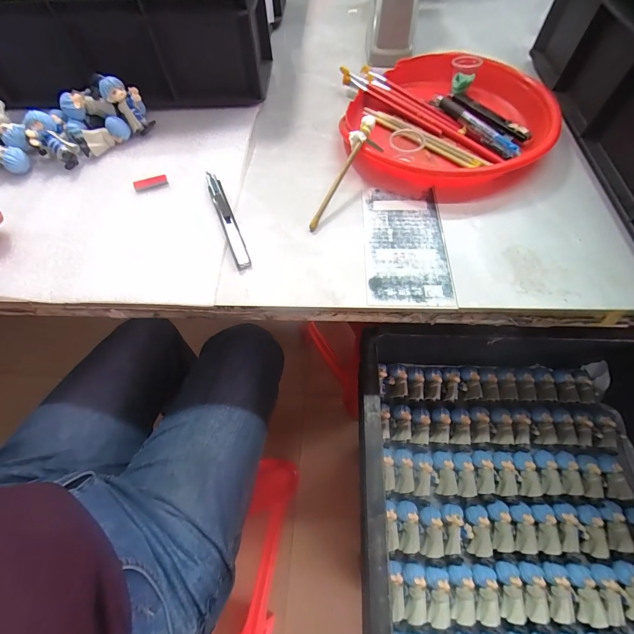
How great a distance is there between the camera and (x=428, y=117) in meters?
0.400

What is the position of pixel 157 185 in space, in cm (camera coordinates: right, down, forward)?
(-18.5, -15.3, 36.4)

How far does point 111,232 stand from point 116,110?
0.577ft

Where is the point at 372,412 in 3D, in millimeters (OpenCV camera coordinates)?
(67, 117, 383)

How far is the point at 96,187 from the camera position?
1.230ft

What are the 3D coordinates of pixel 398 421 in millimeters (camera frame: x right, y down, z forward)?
(123, 157, 474)

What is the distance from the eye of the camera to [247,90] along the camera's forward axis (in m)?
0.416

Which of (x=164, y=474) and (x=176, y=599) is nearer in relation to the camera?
(x=176, y=599)

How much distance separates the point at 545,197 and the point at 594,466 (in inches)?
14.48

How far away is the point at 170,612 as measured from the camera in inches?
12.39

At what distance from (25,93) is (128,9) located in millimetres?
236

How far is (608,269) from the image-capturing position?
29.4 centimetres

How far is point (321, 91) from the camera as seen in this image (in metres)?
0.466

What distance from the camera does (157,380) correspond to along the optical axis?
0.488m

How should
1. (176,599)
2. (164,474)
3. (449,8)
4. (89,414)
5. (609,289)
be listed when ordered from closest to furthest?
(609,289) < (176,599) < (164,474) < (89,414) < (449,8)

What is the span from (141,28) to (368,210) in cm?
32.6

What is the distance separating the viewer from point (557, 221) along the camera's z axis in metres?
0.330

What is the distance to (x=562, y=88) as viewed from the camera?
0.428m

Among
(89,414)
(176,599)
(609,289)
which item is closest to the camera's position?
(609,289)

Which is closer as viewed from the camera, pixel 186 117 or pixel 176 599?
pixel 176 599

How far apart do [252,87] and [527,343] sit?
0.504 m

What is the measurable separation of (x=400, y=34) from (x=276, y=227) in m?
0.387
